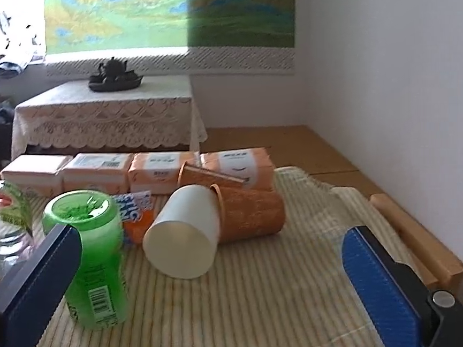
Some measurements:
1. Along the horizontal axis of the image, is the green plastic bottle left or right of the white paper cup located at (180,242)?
left
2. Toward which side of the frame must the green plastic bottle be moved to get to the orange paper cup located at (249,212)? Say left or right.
right
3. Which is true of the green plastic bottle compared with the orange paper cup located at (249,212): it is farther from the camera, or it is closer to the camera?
closer
